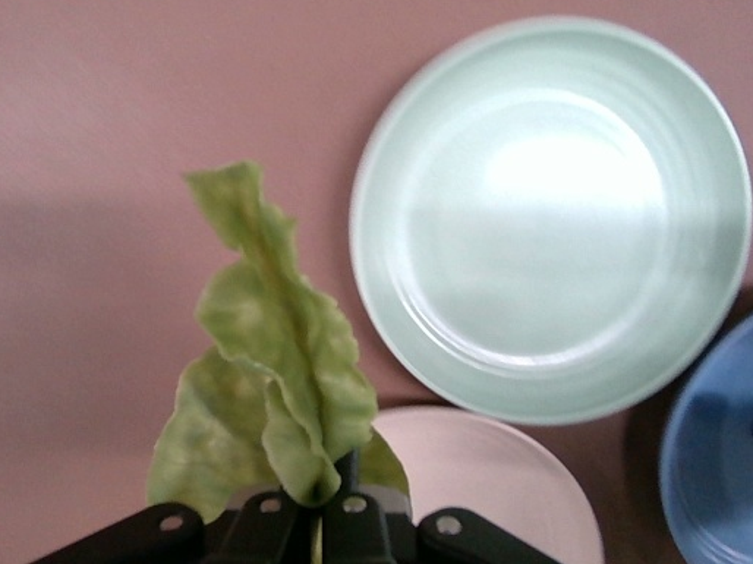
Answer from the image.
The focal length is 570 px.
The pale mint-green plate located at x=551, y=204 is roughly 202 mm across.
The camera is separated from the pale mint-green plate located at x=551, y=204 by 297 mm.
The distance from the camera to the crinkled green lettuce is 127 mm.
